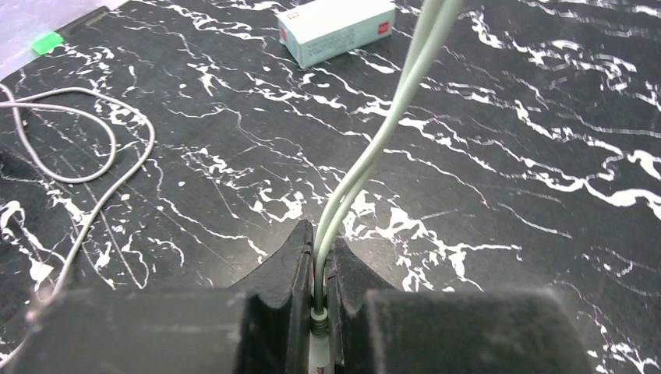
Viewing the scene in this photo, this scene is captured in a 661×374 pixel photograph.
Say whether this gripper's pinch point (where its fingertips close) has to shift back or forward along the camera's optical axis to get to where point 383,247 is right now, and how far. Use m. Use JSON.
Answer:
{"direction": "forward", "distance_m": 0.100}

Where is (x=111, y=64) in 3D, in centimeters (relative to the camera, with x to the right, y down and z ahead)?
(-24.5, -14.5, 38.3)

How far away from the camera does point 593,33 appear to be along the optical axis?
14.06 inches

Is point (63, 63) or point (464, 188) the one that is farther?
point (63, 63)

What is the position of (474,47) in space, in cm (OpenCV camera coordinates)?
(16.0, -15.3, 35.8)

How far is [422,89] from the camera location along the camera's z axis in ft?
1.086

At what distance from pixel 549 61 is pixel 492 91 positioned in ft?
0.258

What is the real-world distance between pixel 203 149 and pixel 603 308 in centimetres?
32.8

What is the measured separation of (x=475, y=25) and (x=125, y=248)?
1.363 feet

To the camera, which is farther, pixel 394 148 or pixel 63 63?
pixel 63 63

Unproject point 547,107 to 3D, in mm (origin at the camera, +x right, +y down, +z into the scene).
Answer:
(207, -76, 309)

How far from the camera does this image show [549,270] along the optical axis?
0.233m

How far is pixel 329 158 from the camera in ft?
0.965

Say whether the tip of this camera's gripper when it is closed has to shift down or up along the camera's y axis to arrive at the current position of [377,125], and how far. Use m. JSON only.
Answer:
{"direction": "up", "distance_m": 0.077}

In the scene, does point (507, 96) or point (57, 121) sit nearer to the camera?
point (507, 96)

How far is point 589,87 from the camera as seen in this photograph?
31.8 cm

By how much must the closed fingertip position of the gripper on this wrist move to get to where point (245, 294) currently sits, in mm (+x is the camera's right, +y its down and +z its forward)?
(-6, -7, -115)

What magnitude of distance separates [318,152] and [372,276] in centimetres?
22.0

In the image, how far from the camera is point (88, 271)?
25.4cm

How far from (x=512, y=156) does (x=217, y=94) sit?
0.285 m

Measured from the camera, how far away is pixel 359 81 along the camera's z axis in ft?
1.121

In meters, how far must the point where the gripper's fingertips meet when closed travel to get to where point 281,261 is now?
0.053

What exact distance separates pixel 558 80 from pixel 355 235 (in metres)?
0.259

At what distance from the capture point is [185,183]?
0.291 metres

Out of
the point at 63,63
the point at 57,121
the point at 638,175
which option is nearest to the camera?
the point at 638,175

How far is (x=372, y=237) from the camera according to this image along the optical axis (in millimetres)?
254

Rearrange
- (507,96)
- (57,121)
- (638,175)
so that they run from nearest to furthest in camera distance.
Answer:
(638,175) < (507,96) < (57,121)
